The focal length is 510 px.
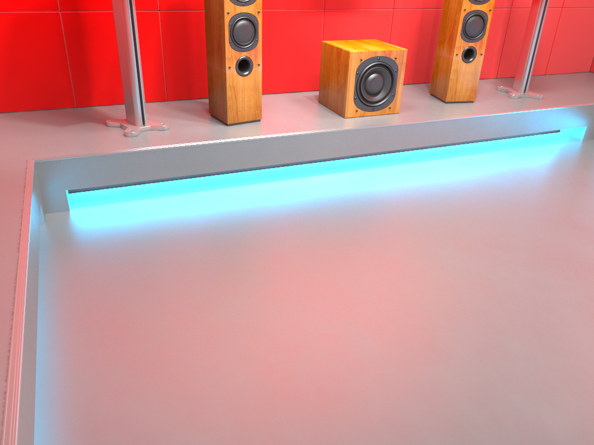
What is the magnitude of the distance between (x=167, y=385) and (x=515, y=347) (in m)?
1.06

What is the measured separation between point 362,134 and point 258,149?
59 cm

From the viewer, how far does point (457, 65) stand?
312cm

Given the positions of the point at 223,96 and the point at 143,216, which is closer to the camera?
the point at 143,216

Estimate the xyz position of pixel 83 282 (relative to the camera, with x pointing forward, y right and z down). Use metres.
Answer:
(1.83, -0.76, 0.21)

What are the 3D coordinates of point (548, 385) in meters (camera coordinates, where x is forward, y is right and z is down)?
(1.47, 0.72, 0.46)

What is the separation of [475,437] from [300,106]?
2190 mm

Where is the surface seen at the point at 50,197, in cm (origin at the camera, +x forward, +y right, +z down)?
(225, -108, -11)

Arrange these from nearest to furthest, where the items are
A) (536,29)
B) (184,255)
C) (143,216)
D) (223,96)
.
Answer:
(184,255), (143,216), (223,96), (536,29)

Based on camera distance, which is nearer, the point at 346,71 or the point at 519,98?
the point at 346,71

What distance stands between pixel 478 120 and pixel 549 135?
0.85 m

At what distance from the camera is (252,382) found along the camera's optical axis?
1.44 metres

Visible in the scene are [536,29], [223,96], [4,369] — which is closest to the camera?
[4,369]

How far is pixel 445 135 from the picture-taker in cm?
298

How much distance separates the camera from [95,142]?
2390 millimetres

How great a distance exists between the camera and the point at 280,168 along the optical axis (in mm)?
2840

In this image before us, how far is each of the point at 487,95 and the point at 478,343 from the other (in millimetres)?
2331

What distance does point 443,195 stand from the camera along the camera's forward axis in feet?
8.53

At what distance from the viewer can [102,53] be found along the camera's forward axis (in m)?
2.80

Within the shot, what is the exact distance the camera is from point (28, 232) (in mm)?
1629

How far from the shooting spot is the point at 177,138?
2.48 m

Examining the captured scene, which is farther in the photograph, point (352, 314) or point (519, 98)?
point (519, 98)

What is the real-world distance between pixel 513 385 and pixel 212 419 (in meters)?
0.85
